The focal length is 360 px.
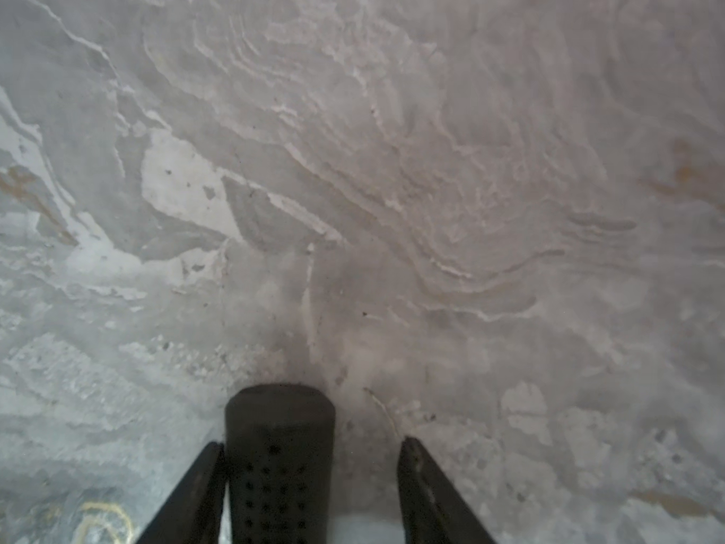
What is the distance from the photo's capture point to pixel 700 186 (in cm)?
10.8

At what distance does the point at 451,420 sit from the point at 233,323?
2.62 inches

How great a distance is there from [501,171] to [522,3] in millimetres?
44

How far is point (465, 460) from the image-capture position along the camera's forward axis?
0.346ft

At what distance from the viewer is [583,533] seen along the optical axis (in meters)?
0.108

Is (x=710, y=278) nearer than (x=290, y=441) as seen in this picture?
No

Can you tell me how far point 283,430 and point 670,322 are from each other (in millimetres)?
106

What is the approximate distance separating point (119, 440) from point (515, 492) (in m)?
0.114

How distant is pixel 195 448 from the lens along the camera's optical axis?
0.326 ft

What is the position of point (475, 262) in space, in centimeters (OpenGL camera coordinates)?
(3.0, 0.3, -10.4)

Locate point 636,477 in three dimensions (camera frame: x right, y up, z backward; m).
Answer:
(0.073, -0.051, -0.109)

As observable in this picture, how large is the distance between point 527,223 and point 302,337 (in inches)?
2.73

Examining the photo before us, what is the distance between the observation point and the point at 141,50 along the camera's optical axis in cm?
9.5

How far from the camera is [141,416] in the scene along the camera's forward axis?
0.321 feet

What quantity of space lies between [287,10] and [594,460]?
5.71 inches

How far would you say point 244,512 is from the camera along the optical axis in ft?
0.274

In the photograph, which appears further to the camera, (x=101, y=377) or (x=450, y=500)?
(x=101, y=377)

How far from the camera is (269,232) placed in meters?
0.099

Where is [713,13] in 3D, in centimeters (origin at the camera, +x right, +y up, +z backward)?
(9.3, 6.5, -10.7)

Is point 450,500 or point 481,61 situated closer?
point 450,500

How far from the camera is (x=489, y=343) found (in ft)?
0.345
